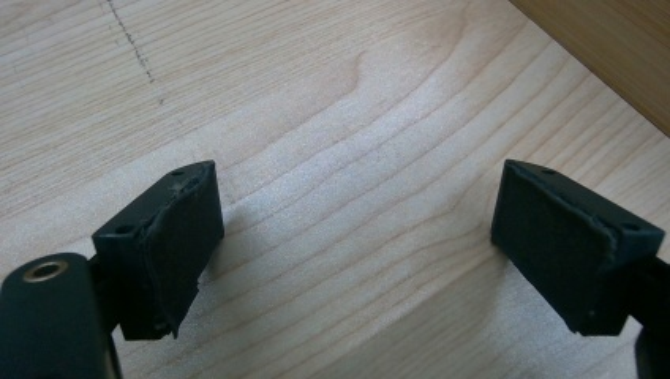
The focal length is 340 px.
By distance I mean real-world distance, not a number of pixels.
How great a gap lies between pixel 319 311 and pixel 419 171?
0.052 meters

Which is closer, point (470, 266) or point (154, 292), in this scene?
point (154, 292)

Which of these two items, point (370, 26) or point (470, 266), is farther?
point (370, 26)

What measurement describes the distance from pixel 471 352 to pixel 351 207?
0.050 m

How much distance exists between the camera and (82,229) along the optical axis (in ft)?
0.326

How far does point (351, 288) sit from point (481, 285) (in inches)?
1.42

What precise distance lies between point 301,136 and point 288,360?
67 mm

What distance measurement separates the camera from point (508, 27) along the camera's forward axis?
13.6 centimetres

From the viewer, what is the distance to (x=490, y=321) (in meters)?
0.091

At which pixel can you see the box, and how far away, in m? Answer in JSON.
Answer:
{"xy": [617, 48], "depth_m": 0.116}

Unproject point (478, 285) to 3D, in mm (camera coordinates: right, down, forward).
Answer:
(40, 26, 95)

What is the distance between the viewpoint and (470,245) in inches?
3.91

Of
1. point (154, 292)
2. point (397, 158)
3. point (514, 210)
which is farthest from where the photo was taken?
point (397, 158)

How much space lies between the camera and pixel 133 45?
0.129m

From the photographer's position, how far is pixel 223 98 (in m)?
0.120

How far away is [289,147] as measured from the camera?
11.2 cm

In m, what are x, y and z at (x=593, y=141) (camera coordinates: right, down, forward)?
(0.087, -0.016, 0.114)

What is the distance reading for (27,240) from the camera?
98 millimetres
